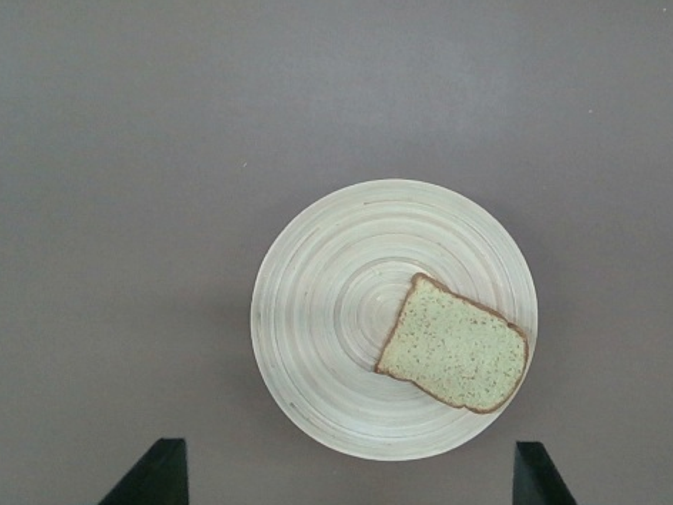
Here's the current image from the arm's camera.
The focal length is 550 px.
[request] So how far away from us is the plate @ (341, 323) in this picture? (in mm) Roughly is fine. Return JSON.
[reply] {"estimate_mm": 604}
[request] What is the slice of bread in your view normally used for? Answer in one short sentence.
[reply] It is normally eaten, for example as toast or in a sandwich.
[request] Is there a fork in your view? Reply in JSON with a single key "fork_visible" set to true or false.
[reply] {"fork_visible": false}
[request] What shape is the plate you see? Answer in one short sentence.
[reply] The plate is round.
